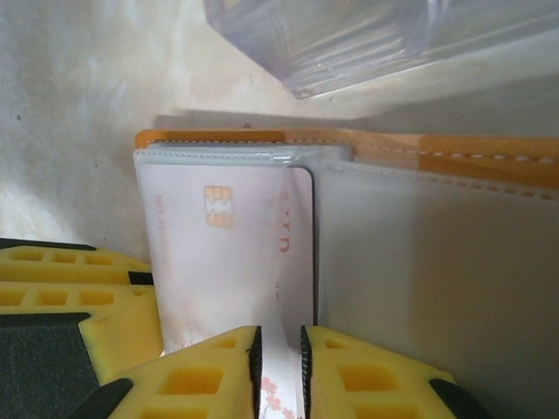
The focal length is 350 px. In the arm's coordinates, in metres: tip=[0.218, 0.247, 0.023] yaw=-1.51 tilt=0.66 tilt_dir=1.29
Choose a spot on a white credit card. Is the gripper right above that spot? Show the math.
White credit card: pixel (230, 227)
Going straight down, the gripper lands at: (283, 341)
Gap right in the image ≈ -0.015 m
Gap up in the image ≈ 0.031 m
Image right, in the arm's axes = (cos(yaw), sin(yaw)) = (cos(-1.51), sin(-1.51)) = (0.061, -0.998)
Image up, in the arm's axes = (-sin(yaw), cos(yaw)) = (0.998, 0.061)
Move = gap right · image right + gap up · image up = -0.015 · (0.061, -0.998) + 0.031 · (0.998, 0.061) = (0.030, 0.017) m
Goal = tip + move = (0.218, 0.247) + (0.030, 0.017) = (0.248, 0.264) m
Length of the move = √(0.030² + 0.017²) = 0.034 m
Lined up (within 0.02 m)? 0.034 ≥ 0.02, so no
